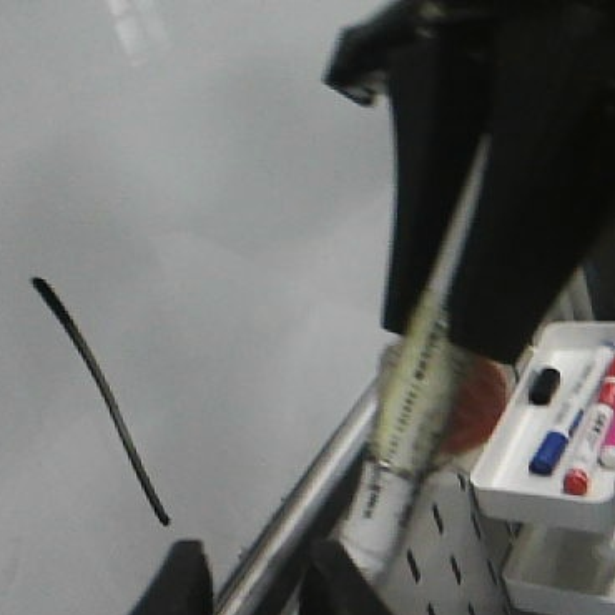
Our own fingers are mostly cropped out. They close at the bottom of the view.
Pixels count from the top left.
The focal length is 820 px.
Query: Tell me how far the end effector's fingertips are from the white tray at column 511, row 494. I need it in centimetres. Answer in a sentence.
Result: The separation between the fingertips and the white tray at column 511, row 494 measures 42.2 centimetres.
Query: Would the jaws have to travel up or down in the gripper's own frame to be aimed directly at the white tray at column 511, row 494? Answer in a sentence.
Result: In the gripper frame, the vertical direction toward the white tray at column 511, row 494 is down.
